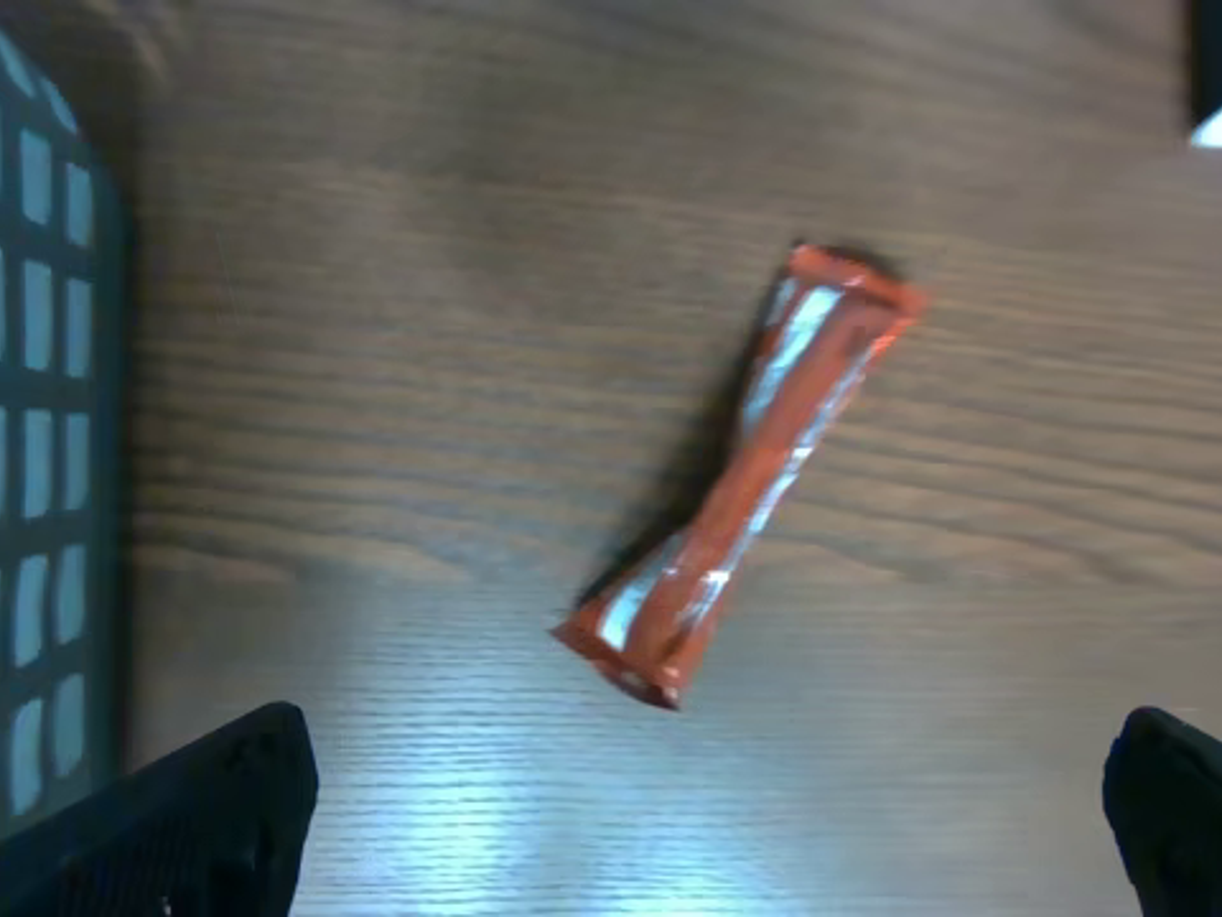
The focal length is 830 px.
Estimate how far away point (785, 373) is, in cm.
28.5
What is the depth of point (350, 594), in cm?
28.7
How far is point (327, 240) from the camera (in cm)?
28.4
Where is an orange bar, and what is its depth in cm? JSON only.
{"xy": [841, 314], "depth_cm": 28.9}
